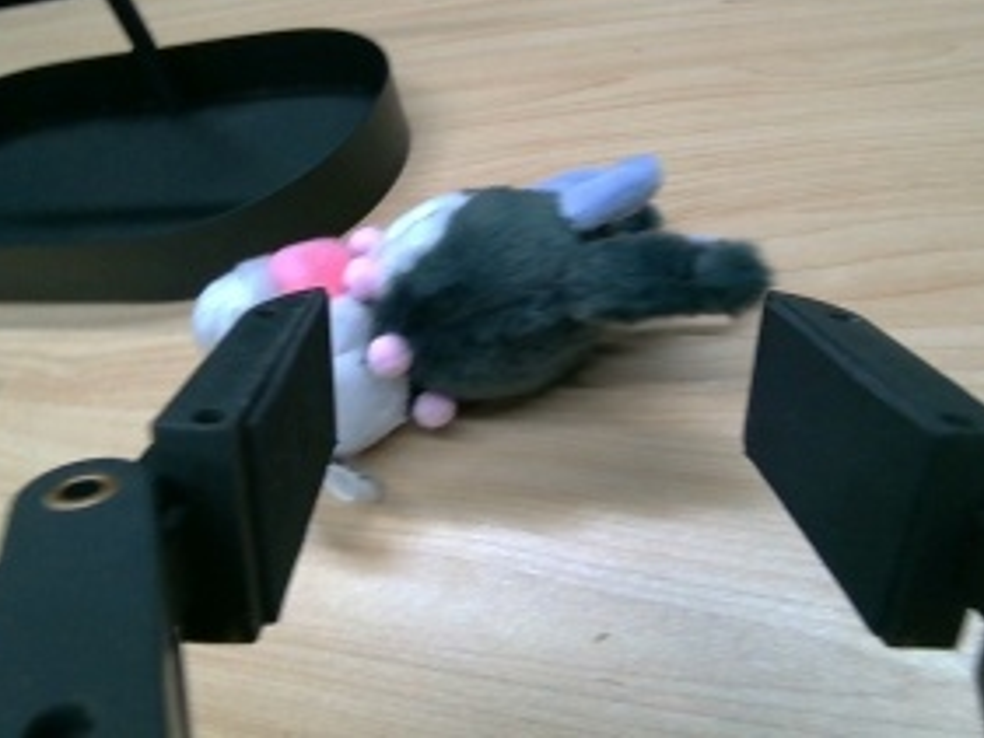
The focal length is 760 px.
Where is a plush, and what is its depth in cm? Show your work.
Position in the image: (481, 292)
Opposite edges: (430, 201), (529, 394)
Size in pixels = √((529 - 430)² + (394 - 201)²) = 217 px
True size ≈ 5.5 cm
Depth = focal length × true size / size in pixels = 760 × 5.5 / 217 = 19.3 cm
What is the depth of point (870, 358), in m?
0.083
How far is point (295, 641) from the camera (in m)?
0.170
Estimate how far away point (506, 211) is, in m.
0.182
